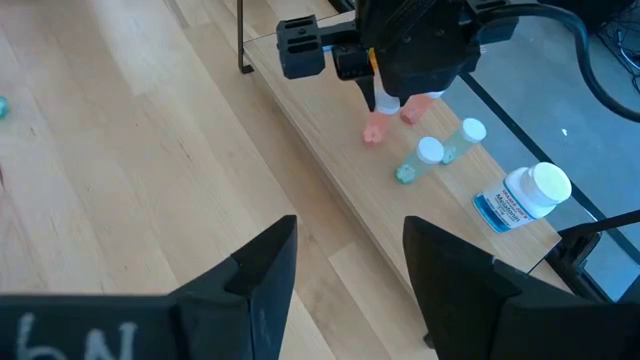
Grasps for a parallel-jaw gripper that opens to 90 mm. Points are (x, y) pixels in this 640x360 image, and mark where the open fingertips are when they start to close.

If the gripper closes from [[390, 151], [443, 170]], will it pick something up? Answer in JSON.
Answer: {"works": true}

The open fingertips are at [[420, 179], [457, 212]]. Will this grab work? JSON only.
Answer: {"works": false, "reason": "finger_hits_object"}

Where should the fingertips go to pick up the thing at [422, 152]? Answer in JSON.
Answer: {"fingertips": [[400, 148], [435, 180]]}

